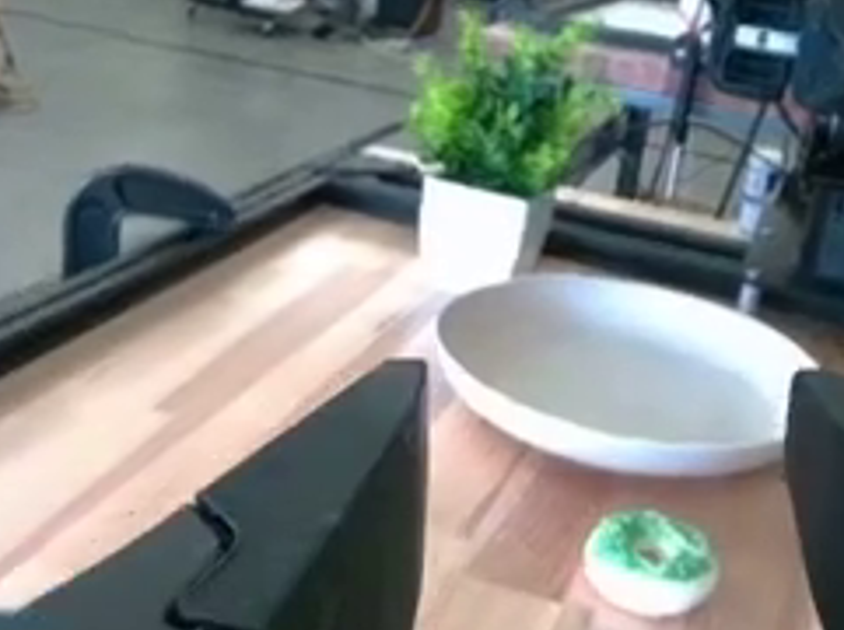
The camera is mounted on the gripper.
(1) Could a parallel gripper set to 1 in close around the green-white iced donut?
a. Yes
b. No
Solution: b.
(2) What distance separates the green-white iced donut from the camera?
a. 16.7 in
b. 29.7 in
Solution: a.
